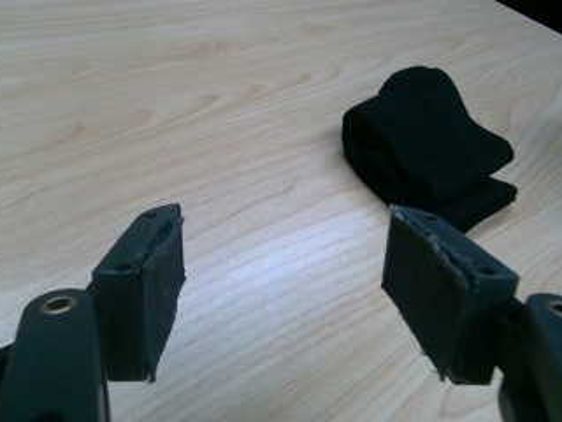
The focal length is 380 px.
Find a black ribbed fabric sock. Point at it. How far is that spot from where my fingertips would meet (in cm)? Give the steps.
Where the fingertips would meet: at (280, 236), depth ≈ 11.4 cm
Black ribbed fabric sock: at (424, 155), depth ≈ 21.4 cm
Ahead = object depth − fingertip depth = 21.4 − 11.4 = 10.0 cm
Right of the fingertips ≈ 8.9 cm
Down from the fingertips ≈ -3.9 cm
Total distance = √(ahead² + right² + down²) = √(10.0² + 8.9² + (-3.9)²) = 13.9 cm
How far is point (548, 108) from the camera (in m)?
0.331
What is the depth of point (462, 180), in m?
0.212
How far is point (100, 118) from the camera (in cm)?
23.4
